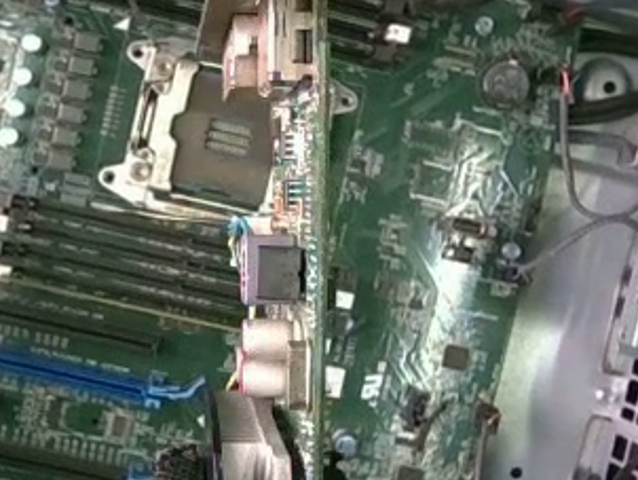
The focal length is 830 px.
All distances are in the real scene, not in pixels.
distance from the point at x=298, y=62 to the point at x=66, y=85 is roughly 24.2 centimeters
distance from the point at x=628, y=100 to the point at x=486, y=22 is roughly 8.0 centimeters
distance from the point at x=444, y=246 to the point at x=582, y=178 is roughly 7.5 centimeters
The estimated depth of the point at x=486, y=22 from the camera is 37.9 centimeters.
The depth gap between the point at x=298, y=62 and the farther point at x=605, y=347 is 27.8 centimeters.
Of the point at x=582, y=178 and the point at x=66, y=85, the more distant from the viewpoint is the point at x=582, y=178.
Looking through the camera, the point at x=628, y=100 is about 40.5 centimeters away.
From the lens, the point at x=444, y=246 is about 37.9 centimeters away.
